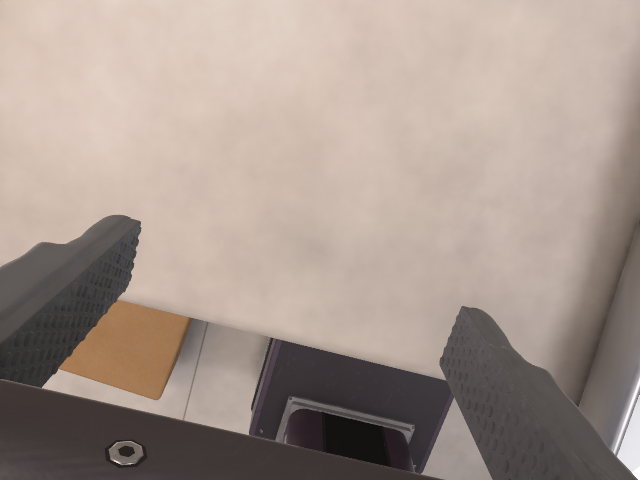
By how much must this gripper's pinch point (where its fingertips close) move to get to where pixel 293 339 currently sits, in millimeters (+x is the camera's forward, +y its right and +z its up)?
(101, -6, -34)

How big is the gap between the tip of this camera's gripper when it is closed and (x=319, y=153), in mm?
92

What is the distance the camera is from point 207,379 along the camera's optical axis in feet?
4.501

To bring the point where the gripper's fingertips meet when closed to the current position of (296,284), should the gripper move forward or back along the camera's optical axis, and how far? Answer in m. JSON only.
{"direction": "forward", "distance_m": 0.089}

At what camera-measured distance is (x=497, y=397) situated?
0.145 meters

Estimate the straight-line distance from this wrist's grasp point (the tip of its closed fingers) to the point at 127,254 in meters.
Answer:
0.057

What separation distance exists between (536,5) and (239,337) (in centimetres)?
119.1

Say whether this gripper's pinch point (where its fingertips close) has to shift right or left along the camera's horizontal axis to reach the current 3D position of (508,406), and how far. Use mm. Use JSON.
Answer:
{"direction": "right", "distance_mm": 56}

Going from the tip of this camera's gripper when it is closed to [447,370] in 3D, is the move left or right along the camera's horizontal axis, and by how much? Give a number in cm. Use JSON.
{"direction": "right", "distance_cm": 5.1}

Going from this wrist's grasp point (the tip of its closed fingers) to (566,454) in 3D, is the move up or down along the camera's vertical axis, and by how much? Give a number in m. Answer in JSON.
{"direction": "down", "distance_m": 0.026}

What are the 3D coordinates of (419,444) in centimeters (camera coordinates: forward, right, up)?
(115.5, 21.3, -43.8)

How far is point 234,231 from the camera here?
0.265 metres

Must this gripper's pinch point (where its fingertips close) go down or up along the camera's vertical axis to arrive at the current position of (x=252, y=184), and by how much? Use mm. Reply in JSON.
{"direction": "up", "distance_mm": 46}

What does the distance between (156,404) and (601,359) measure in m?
1.299

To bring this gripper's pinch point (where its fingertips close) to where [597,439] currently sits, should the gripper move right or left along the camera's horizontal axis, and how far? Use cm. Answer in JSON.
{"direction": "right", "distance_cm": 7.0}

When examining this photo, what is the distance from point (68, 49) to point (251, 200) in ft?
0.340

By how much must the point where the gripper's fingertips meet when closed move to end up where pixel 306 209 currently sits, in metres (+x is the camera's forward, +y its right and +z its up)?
(0.078, 0.001, 0.034)

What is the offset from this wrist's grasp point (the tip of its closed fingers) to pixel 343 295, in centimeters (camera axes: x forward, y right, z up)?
(9.2, 2.0, -0.9)

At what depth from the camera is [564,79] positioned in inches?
9.69

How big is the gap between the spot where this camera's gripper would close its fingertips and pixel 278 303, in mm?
94
